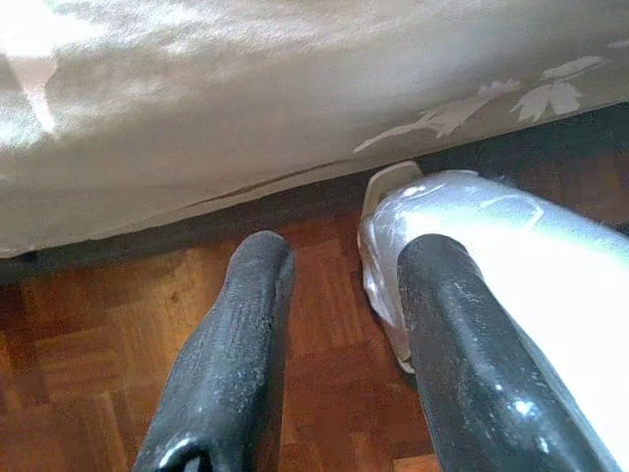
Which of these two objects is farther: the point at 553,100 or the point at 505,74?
the point at 553,100

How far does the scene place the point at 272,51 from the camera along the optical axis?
0.14 meters

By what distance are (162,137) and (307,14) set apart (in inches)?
3.08

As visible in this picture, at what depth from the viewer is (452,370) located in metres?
0.06

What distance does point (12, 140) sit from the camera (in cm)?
15.6

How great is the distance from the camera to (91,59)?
137mm

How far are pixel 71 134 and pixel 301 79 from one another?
95mm

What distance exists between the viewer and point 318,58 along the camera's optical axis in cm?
14.4

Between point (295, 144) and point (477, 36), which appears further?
point (295, 144)

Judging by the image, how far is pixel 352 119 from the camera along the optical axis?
0.603ft

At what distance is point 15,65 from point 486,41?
0.17 m

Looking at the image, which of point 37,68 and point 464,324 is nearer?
point 464,324

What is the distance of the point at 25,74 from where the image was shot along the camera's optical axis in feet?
0.46

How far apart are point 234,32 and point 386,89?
0.07 m

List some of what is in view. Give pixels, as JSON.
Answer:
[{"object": "wooden parquet floor", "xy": [88, 365]}]

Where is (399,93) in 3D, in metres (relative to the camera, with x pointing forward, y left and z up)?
(0.172, -0.035, 0.062)

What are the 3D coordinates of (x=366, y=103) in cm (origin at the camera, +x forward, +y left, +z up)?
(17.3, -2.1, 5.8)

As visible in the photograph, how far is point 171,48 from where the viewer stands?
0.451 ft
